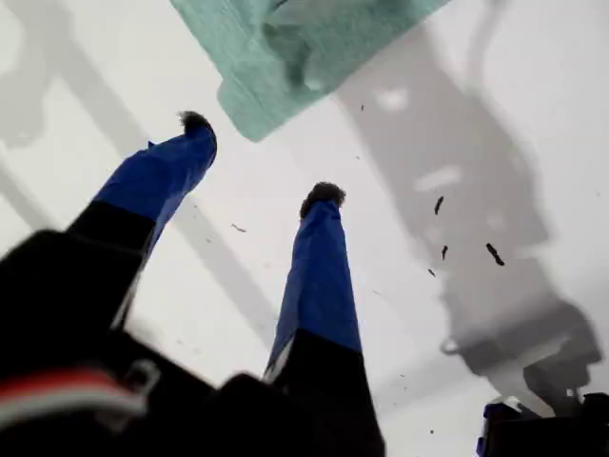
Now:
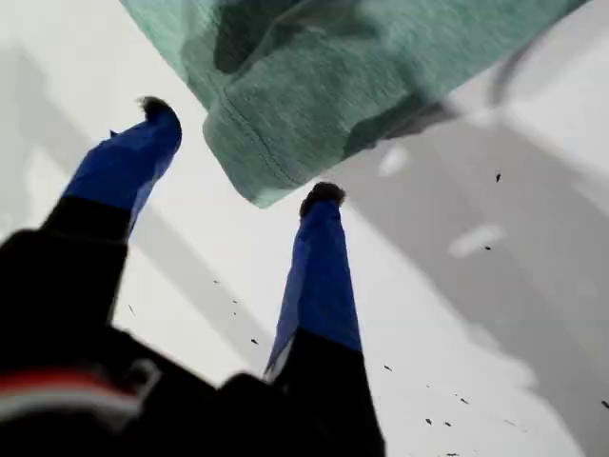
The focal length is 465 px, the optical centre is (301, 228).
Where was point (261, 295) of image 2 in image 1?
[225, 187]
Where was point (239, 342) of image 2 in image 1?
[205, 232]
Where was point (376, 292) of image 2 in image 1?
[309, 179]
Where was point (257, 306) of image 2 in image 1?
[222, 196]
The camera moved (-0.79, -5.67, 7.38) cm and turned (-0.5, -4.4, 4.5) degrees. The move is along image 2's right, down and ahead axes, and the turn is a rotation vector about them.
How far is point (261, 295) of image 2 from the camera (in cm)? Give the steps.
Match in image 1: (225, 187)
Lens distortion: small
Corrected for the turn = (225, 187) rotated by (0.5, 4.4, -4.5) degrees = (258, 188)
Parallax in y = 188 - 295 = -107 px
Pixels from centre = 188 - 228 = -40 px
Depth = (focal length · move down - pixels from centre · move ahead) / parallax = (465 · (-5.67) - (-40) · 7.38) / (-107) = (-2636.55 - (-295.2)) / (-107) = -2341.35 / (-107) = 21.9 cm
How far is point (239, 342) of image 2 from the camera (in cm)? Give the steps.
Match in image 1: (205, 232)
Lens distortion: small
Corrected for the turn = (205, 232) rotated by (0.5, 4.4, -4.5) degrees = (242, 234)
Parallax in y = 234 - 342 = -108 px
Pixels from centre = 234 - 228 = 6 px
Depth = (focal length · move down - pixels from centre · move ahead) / parallax = (465 · (-5.67) - 6 · 7.38) / (-108) = (-2636.55 - 44.28) / (-108) = -2680.83 / (-108) = 24.8 cm
